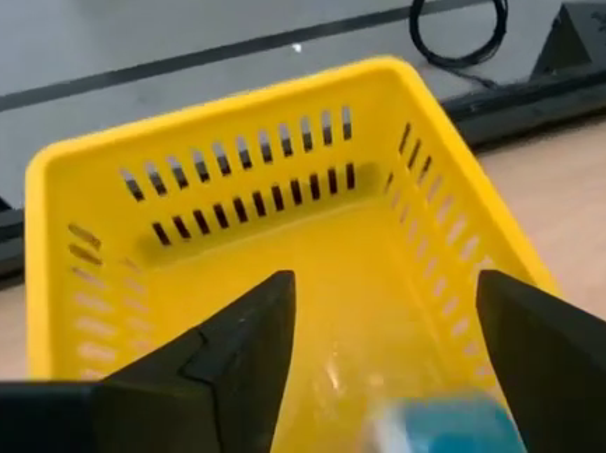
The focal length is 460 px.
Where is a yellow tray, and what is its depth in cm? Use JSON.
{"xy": [312, 178], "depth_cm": 16.3}
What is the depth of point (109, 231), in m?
0.139
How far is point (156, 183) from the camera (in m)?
0.138
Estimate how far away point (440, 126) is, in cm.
12.1
